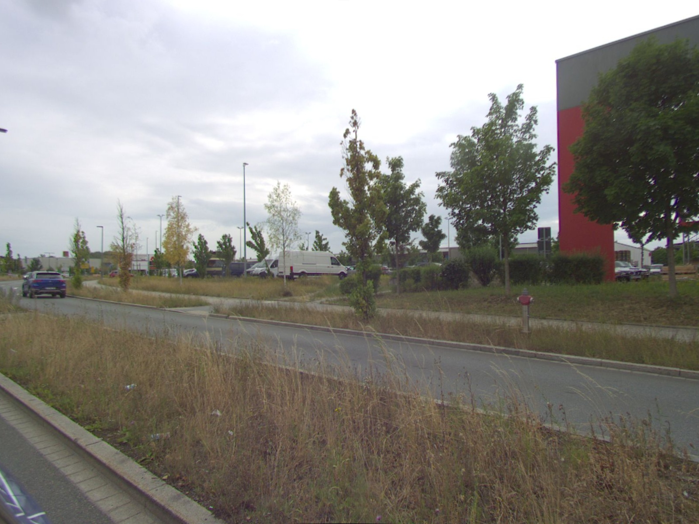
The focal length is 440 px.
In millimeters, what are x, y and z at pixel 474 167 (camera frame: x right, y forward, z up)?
(4517, 15765, 3325)

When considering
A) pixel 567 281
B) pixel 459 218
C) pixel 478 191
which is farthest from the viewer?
pixel 567 281

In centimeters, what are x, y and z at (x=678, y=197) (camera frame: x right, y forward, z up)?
(1029, 1369, 196)

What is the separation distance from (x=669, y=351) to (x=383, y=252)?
7.21 metres

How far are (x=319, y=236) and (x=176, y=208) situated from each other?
2332 centimetres

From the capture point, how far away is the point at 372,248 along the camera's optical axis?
42.4 feet

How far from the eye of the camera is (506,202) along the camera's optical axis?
17.1m

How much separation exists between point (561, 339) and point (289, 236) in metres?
18.5

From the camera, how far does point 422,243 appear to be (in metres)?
37.9

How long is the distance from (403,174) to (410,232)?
3040 millimetres

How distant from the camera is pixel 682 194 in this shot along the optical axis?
1289 cm

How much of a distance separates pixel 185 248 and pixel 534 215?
27011 millimetres

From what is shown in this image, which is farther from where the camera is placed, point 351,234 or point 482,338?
point 351,234

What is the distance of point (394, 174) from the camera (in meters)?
20.0

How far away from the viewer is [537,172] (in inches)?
647

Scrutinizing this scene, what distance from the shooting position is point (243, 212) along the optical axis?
39627 millimetres

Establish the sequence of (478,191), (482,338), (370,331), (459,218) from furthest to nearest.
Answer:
(459,218) > (478,191) > (370,331) > (482,338)

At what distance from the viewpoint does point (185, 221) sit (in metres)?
35.2

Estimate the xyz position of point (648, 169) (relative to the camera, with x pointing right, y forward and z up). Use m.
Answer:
(9.16, 13.42, 2.77)

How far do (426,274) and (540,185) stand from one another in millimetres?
7738

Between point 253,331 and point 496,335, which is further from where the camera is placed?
point 253,331

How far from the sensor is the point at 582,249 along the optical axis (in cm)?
2177

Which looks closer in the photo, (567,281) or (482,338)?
(482,338)
